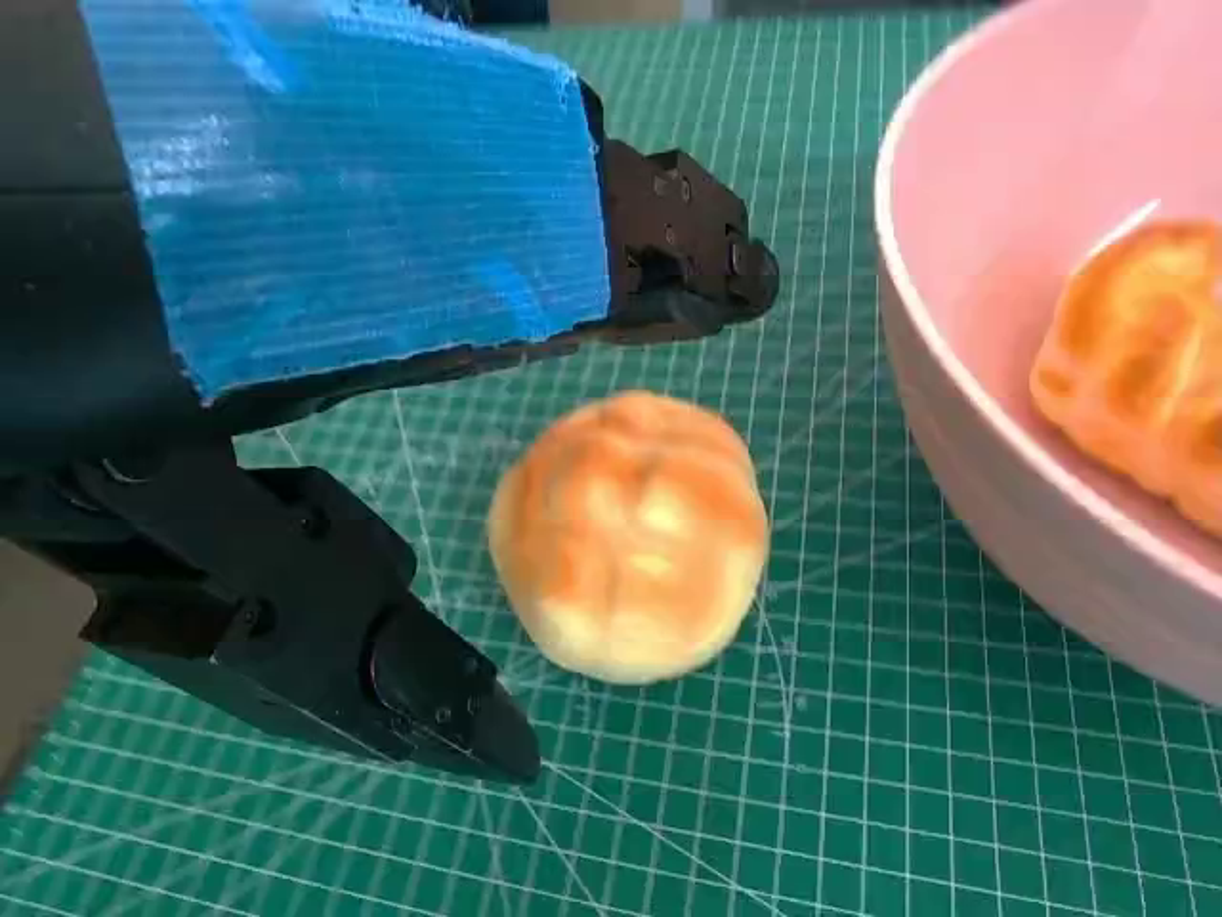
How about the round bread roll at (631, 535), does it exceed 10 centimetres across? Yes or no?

no

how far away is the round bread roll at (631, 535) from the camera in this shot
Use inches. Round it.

about 7 inches

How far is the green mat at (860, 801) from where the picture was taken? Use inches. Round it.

about 7 inches

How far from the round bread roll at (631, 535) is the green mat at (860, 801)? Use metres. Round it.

about 0.09 metres

